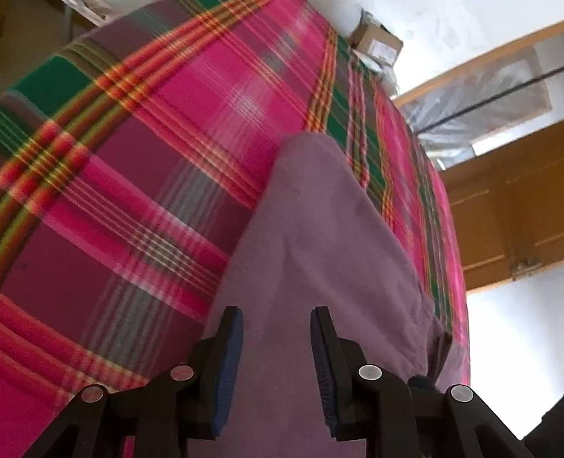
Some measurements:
Input: Camera distance of the spot at (313, 83)?
[A] 190mm [B] 345mm [C] 104mm [D] 627mm
Output: [B]
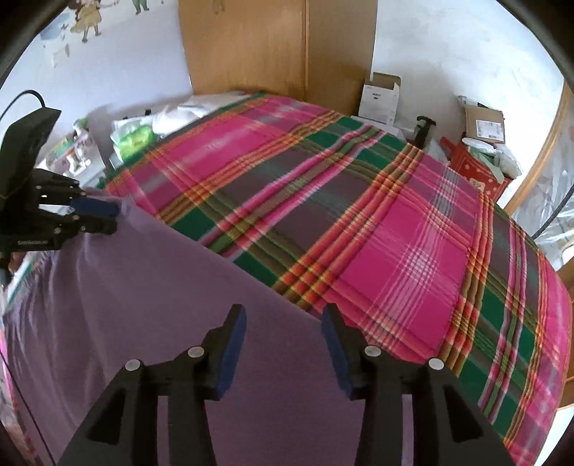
Input: Camera distance of the spot at (215, 134)?
[A] 279mm [B] 502mm [C] 155mm [D] 86mm
Output: [A]
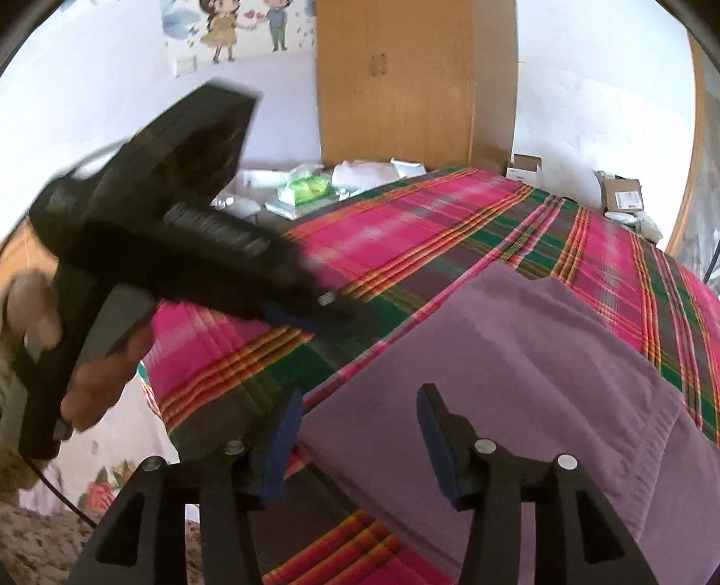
Input: Camera distance of the spot at (538, 376)?
[A] 161mm [B] 314mm
Output: [A]
